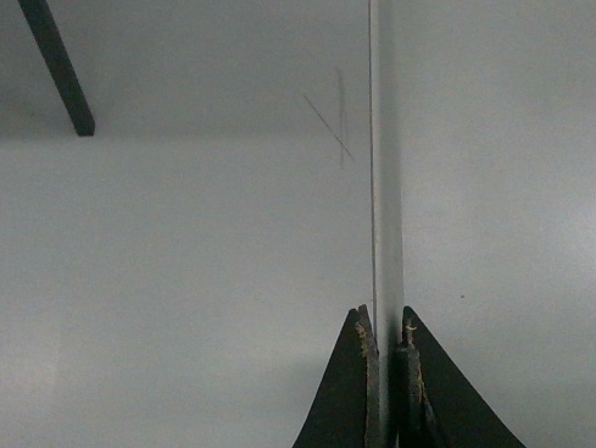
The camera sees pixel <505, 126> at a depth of twelve centimetres.
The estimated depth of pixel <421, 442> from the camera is eight centimetres.
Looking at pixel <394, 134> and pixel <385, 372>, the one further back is pixel <394, 134>.
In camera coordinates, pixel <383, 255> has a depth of twelve centimetres.
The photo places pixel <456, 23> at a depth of fourteen centimetres.
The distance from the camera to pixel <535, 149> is twelve centimetres.
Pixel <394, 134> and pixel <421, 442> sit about eight centimetres from each other.
